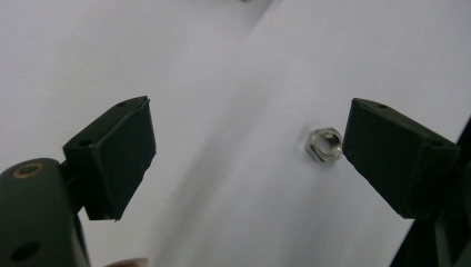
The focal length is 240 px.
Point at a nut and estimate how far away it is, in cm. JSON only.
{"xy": [324, 144], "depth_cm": 15.9}
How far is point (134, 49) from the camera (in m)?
0.168
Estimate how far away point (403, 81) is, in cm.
17.2
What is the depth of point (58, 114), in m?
0.159
